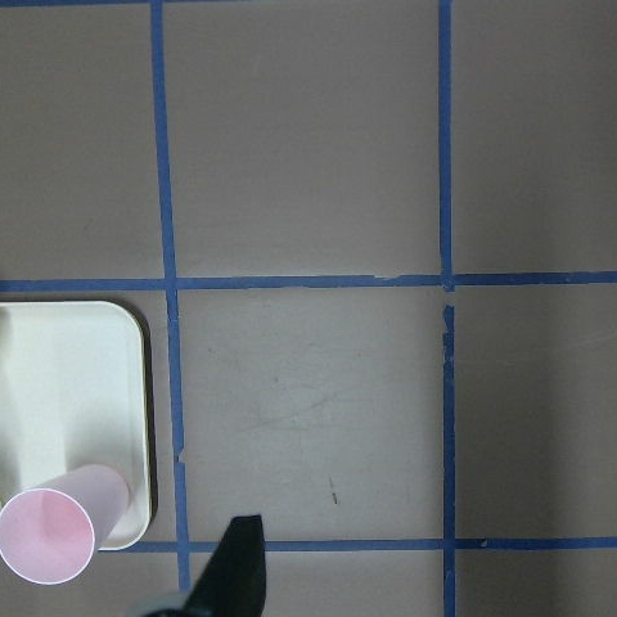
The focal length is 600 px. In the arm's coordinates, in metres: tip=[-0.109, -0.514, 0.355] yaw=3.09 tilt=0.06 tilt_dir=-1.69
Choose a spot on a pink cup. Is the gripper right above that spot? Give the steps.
Pink cup: pixel (52, 526)
Where the gripper would land: (413, 354)
Error right in the picture ~ -0.289 m
Error up in the picture ~ -0.125 m
Picture right, in the arm's axes = (cos(yaw), sin(yaw)) = (cos(3.09), sin(3.09)) = (-0.999, 0.052)
Picture up, in the arm's axes = (-sin(yaw), cos(yaw)) = (-0.052, -0.999)
Move = error right * picture right + error up * picture up = -0.289 * (-0.999, 0.052) + (-0.125) * (-0.052, -0.999) = (0.295, 0.110) m
Goal = tip + move = (-0.109, -0.514) + (0.295, 0.110) = (0.186, -0.404) m
Distance to move = sqrt(0.295**2 + 0.110**2) = 0.315 m
Lined up (within 0.02 m)? 0.315 >= 0.02, so no
